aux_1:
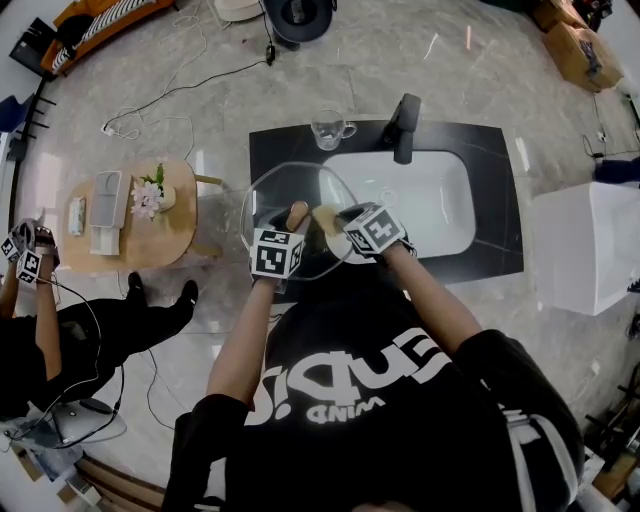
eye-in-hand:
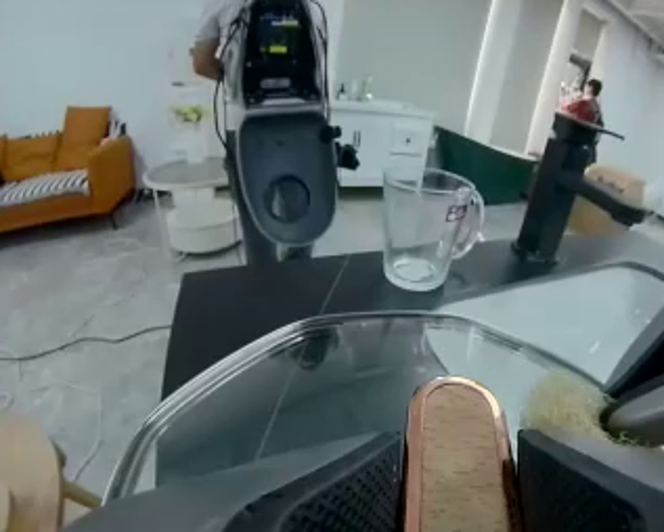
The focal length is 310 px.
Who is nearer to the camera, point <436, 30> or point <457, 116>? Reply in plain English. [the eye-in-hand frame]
Of point <457, 116> and point <436, 30>, the one nearer the lens is point <436, 30>.
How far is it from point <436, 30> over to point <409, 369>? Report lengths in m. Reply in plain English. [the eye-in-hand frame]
The distance of point <436, 30> from point <409, 369> is about 3.37 m.
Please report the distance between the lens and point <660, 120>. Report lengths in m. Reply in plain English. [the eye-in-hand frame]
The camera sees point <660, 120> at a depth of 2.90 m.
